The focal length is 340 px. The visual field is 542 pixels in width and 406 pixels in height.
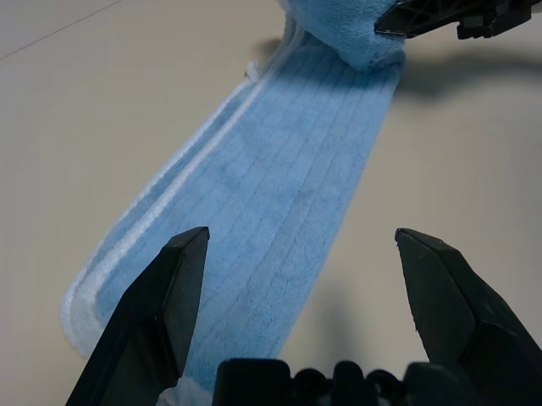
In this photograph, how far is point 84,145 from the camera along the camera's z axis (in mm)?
264

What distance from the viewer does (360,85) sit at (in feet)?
1.003

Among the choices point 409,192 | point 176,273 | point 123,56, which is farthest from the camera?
point 123,56

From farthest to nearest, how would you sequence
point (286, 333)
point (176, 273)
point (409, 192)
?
point (409, 192) > point (286, 333) > point (176, 273)

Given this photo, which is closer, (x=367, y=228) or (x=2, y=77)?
(x=367, y=228)

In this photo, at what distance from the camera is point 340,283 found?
0.648 feet

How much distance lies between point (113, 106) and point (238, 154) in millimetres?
138

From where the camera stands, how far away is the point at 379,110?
0.292 metres

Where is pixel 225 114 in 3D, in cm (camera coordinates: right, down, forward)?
(-3.7, -7.6, 27.3)

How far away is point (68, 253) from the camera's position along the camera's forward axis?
0.204 m

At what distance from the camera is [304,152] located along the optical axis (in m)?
0.252

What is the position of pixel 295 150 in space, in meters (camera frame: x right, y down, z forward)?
(0.018, -0.043, 0.252)

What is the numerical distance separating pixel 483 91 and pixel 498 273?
211 millimetres

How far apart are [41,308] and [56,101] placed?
0.203 metres

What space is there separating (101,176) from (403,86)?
28.5 cm

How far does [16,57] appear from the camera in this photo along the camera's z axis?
34.5cm

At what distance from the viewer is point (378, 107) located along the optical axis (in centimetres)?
29.4

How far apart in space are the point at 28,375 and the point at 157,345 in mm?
131

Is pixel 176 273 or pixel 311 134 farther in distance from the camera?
pixel 311 134

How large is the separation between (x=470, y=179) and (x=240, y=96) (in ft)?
0.646

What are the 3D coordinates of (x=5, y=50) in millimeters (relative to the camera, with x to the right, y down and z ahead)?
(-282, -168, 352)

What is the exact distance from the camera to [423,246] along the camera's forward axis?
101mm

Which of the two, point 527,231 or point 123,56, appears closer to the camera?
point 527,231
